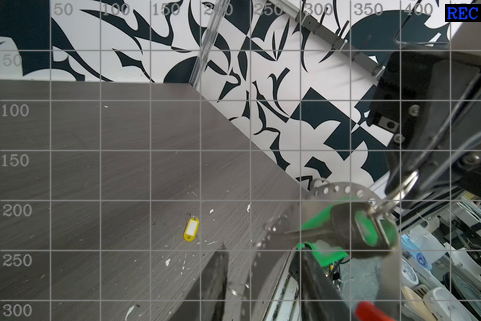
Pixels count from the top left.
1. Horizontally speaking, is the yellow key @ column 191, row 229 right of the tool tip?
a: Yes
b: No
b
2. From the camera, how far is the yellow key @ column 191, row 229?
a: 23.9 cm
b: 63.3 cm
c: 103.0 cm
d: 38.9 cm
d
